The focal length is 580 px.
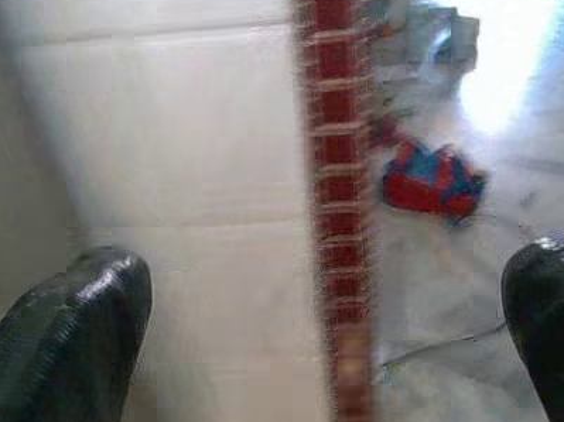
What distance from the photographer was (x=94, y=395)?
0.07m

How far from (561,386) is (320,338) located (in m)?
0.71

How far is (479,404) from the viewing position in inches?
36.87

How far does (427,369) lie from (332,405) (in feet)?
0.85

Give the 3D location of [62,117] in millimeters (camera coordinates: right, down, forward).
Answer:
(-236, -99, 633)

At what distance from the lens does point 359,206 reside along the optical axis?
2.100 feet

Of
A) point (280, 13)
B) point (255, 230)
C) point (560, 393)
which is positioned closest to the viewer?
point (560, 393)

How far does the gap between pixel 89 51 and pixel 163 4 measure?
9.3 cm

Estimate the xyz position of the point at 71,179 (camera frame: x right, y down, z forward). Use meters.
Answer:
(-0.240, -0.034, 0.666)

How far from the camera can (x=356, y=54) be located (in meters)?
0.56

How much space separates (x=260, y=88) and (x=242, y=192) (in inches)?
4.86

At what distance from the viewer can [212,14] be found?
22.06 inches

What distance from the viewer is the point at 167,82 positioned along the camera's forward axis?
0.60 metres

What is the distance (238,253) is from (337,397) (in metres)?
0.28

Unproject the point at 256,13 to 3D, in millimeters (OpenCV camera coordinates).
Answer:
(-24, -185, 555)

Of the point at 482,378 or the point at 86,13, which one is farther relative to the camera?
the point at 482,378

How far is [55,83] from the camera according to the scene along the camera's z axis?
2.015 ft

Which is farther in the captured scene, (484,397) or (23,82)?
(484,397)

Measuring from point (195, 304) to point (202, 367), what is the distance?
123 mm

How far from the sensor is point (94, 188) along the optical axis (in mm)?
672

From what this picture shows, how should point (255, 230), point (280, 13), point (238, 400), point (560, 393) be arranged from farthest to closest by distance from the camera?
point (238, 400), point (255, 230), point (280, 13), point (560, 393)

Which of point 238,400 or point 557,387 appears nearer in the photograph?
point 557,387

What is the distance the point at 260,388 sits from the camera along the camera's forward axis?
0.84 metres
